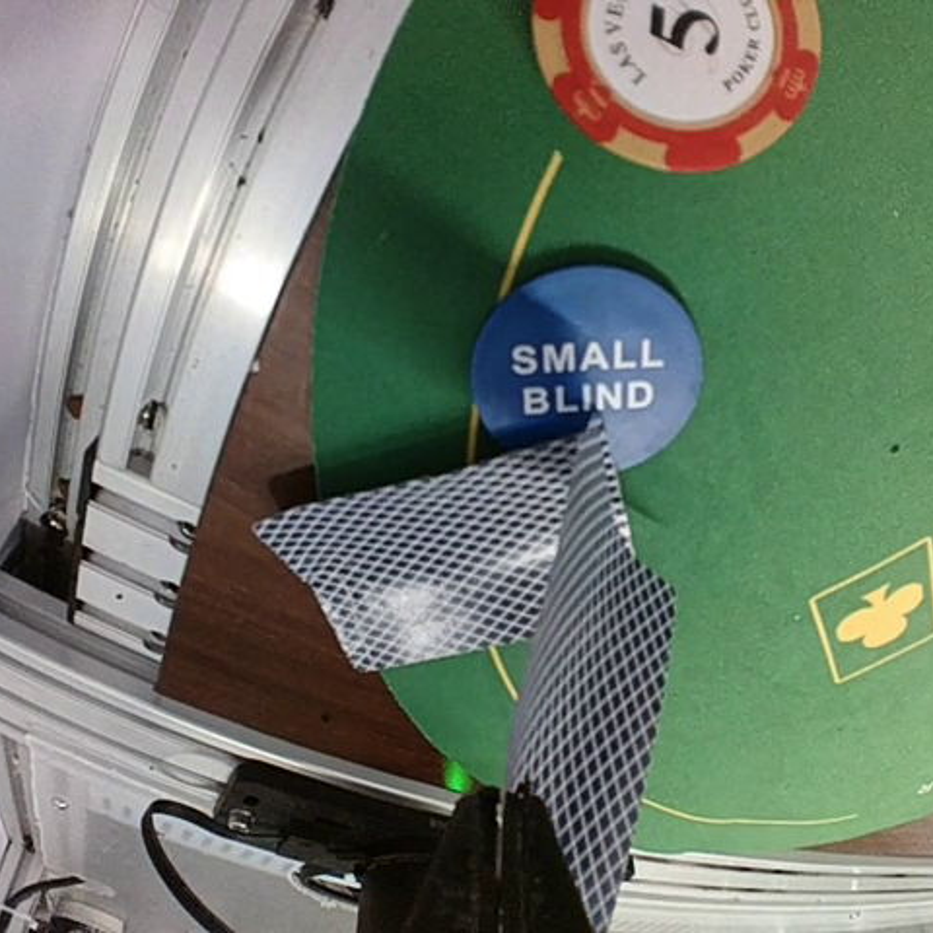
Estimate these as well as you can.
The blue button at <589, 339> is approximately 0.05 meters in width.
